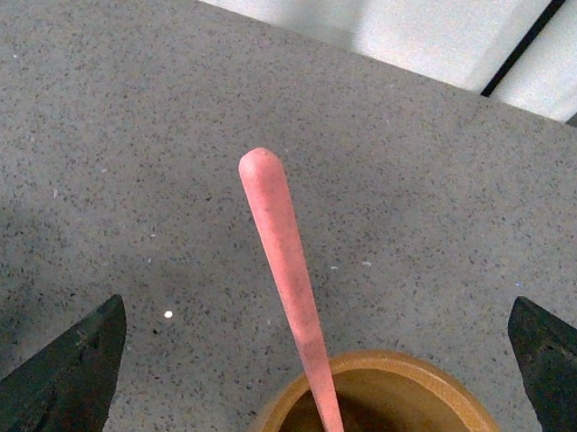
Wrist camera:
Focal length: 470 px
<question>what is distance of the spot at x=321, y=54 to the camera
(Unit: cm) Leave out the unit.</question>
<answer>37.1</answer>
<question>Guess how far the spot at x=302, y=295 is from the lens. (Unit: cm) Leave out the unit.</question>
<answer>11.3</answer>
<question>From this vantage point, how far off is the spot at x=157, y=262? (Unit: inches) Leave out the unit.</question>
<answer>11.1</answer>
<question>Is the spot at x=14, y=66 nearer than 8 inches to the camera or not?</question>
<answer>No</answer>
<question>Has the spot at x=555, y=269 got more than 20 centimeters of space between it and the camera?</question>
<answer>Yes</answer>
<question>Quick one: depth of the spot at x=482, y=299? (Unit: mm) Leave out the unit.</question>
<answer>298</answer>
